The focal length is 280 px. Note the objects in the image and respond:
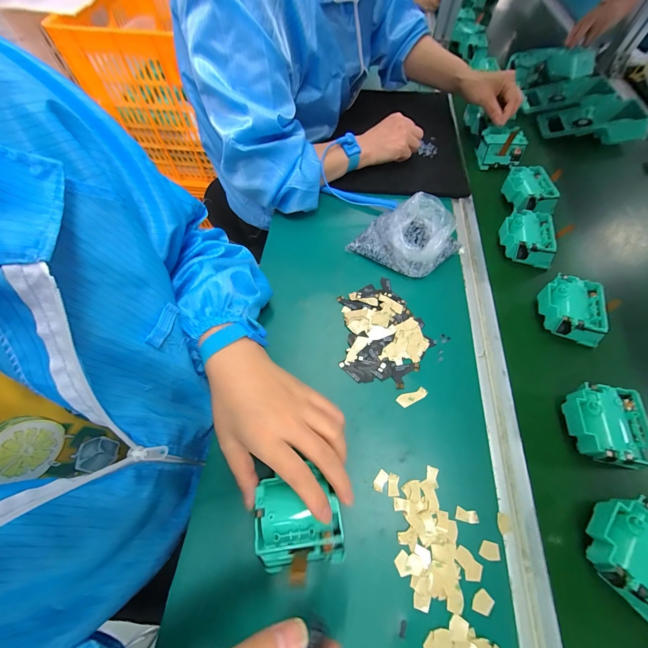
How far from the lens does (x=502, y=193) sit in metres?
0.499

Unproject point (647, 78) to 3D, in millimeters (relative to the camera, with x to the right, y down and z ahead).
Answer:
(857, -650, 744)

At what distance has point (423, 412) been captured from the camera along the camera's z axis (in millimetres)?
322

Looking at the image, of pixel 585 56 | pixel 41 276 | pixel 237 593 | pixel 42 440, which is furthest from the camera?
pixel 585 56

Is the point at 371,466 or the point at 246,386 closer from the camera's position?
the point at 246,386

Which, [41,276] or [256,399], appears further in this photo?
[256,399]

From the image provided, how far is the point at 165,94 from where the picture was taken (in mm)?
774

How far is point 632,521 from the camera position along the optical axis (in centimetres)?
25.1

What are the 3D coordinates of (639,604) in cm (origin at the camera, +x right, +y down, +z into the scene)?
(26.9, 23.9, 23.9)

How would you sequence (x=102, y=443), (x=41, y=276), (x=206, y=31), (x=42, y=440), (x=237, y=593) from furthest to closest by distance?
1. (x=206, y=31)
2. (x=237, y=593)
3. (x=102, y=443)
4. (x=42, y=440)
5. (x=41, y=276)

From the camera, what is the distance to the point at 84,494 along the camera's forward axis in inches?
7.52

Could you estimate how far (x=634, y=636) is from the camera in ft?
0.799

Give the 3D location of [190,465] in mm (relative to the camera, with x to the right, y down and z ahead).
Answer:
(-137, 144, 287)

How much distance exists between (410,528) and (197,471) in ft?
0.742

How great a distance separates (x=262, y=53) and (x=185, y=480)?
0.492m

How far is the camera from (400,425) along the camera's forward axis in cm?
31.4

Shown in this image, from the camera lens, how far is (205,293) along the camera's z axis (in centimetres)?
28.2

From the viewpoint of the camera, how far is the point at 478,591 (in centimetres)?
25.0

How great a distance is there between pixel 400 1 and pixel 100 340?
79.7 cm

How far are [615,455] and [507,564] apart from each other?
150mm

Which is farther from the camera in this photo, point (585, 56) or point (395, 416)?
point (585, 56)

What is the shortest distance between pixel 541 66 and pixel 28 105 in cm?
107.7

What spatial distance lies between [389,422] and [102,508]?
0.260m
